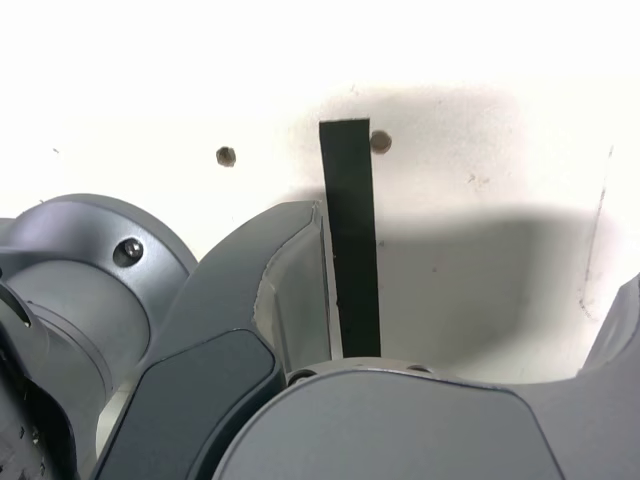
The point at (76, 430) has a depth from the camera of 13.3 centimeters.
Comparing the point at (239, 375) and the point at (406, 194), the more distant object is the point at (406, 194).
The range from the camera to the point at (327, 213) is 17.1 centimeters.
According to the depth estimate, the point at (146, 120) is 16.1 centimeters from the camera.
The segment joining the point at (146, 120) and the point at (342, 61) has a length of 8.4 centimeters.
